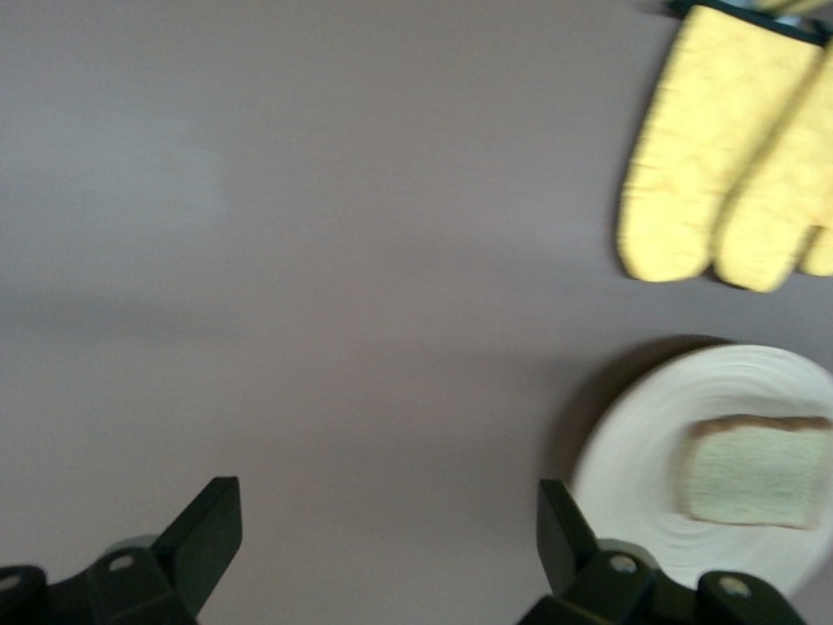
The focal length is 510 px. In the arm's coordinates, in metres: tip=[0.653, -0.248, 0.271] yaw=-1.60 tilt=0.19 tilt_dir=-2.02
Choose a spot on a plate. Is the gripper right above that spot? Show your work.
Plate: pixel (622, 481)
Spot straight below the gripper: (352, 339)
Gap right in the picture ~ 0.249 m
Gap up in the picture ~ -0.149 m
Picture right, in the arm's axes = (cos(yaw), sin(yaw)) = (cos(-1.60), sin(-1.60)) = (-0.029, -1.000)
Picture up, in the arm's axes = (-sin(yaw), cos(yaw)) = (1.000, -0.029)
Move = gap right * picture right + gap up * picture up = 0.249 * (-0.029, -1.000) + (-0.149) * (1.000, -0.029) = (-0.156, -0.245) m
New position = tip + move = (0.653, -0.248) + (-0.156, -0.245) = (0.497, -0.493) m
Length of the move = sqrt((-0.156)**2 + (-0.245)**2) = 0.290 m
Lined up (within 0.02 m)? 0.290 >= 0.02, so no
